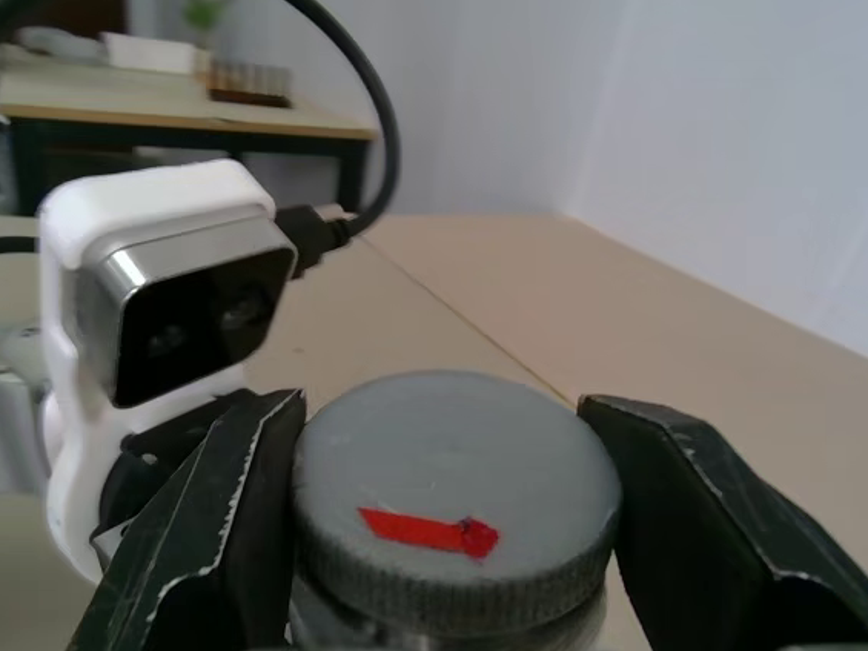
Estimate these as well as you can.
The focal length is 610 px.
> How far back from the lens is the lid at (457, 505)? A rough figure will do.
Roughly 3 in.
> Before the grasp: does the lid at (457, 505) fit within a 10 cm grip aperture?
Yes.
